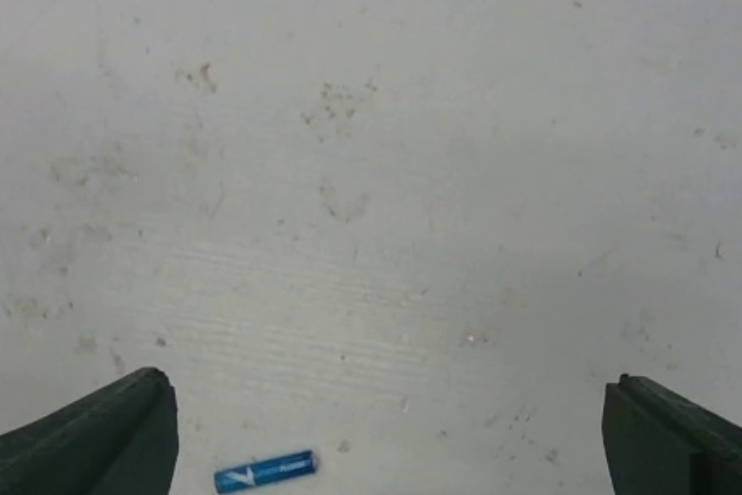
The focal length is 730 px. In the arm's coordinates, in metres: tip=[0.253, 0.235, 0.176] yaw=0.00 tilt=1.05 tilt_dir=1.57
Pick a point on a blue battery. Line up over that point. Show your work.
Blue battery: pixel (254, 474)
Going straight down, the gripper lands at: (399, 407)
Error right in the image ~ -0.061 m
Error up in the image ~ -0.029 m
Image right, in the arm's axes = (cos(yaw), sin(yaw)) = (cos(0.00), sin(0.00)) = (1.000, 0.000)
Image up, in the arm's axes = (-sin(yaw), cos(yaw)) = (0.000, 1.000)
Move = error right * image right + error up * image up = -0.061 * (1.000, 0.000) + (-0.029) * (0.000, 1.000) = (-0.061, -0.029) m
Target = tip + move = (0.253, 0.235) + (-0.061, -0.029) = (0.192, 0.206) m
Length of the move = sqrt((-0.061)**2 + (-0.029)**2) = 0.068 m
Lined up to begin with (within 0.02 m)? 0.068 >= 0.02, so no
